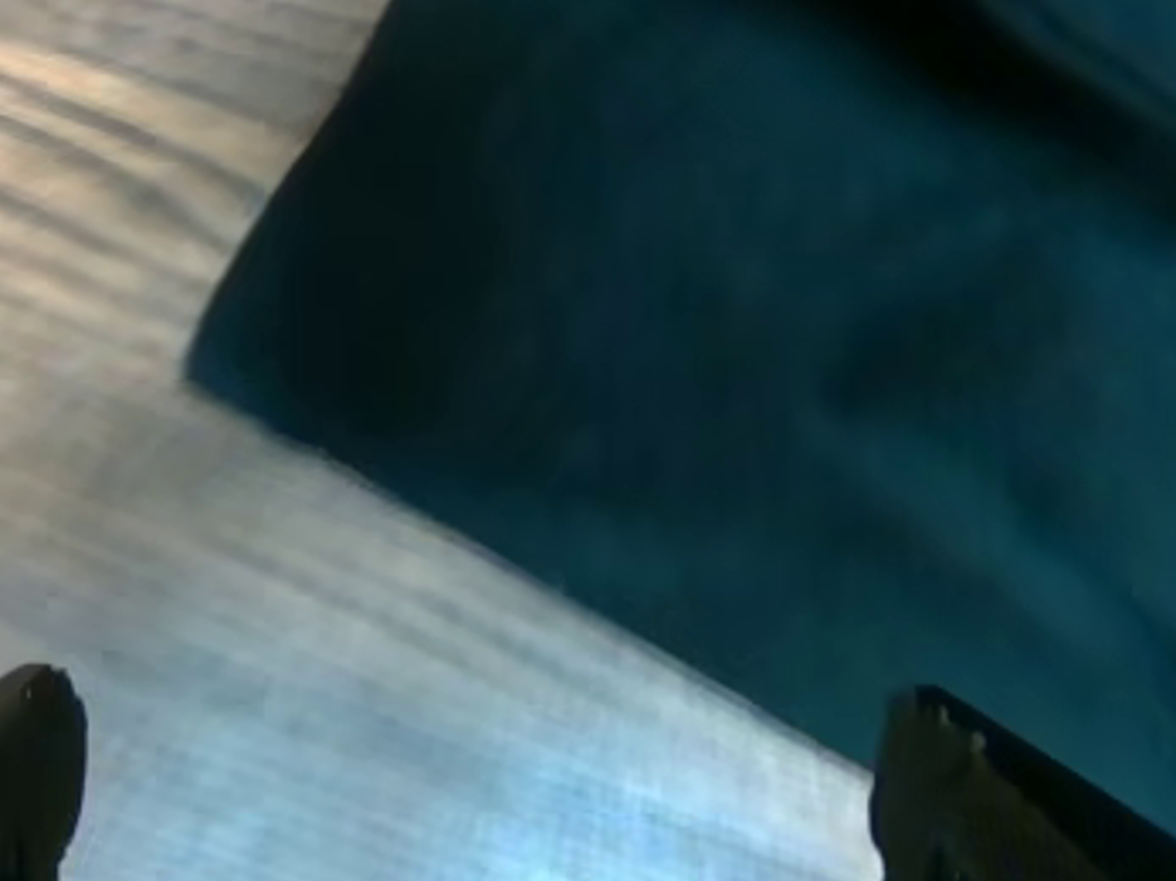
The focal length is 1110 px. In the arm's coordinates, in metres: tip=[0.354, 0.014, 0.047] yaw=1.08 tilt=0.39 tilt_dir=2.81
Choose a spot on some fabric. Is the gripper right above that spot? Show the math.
Fabric: at (906, 249)
Going straight down, the gripper lands at: (504, 562)
Error right in the picture ≈ 0.051 m
Error up in the picture ≈ 0.043 m
Picture right, in the arm's axes = (cos(yaw), sin(yaw)) = (cos(1.08), sin(1.08)) = (0.471, 0.882)
Picture up, in the arm's axes = (-sin(yaw), cos(yaw)) = (-0.882, 0.471)
Move = error right × picture right + error up × picture up = 0.051 × (0.471, 0.882) + 0.043 × (-0.882, 0.471) = (-0.014, 0.065) m
Goal = tip + move = (0.354, 0.014) + (-0.014, 0.065) = (0.340, 0.079) m
Length of the move = √((-0.014)² + 0.065²) = 0.066 m
Lined up (within 0.02 m)? 0.066 ≥ 0.02, so no
